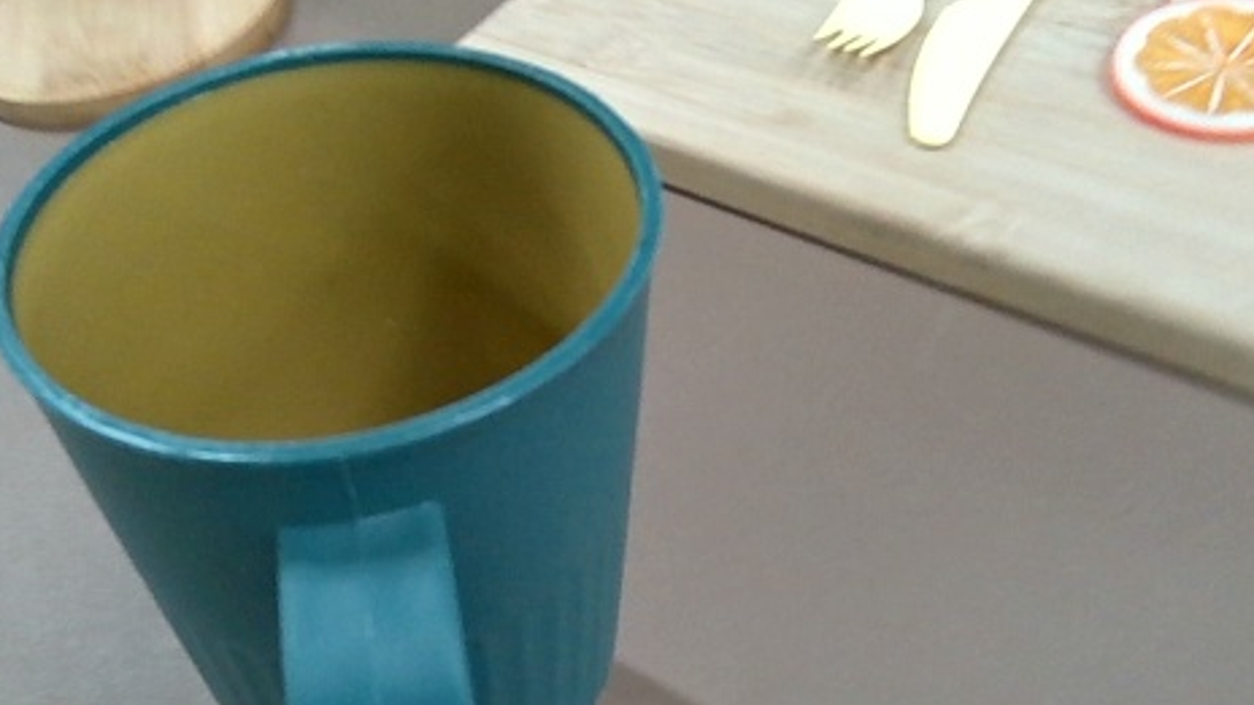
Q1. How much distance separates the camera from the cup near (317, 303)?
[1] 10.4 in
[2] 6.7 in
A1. [2] 6.7 in

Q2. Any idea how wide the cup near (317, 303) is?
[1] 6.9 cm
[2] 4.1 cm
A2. [1] 6.9 cm

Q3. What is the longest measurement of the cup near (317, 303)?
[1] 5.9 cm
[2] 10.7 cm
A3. [2] 10.7 cm

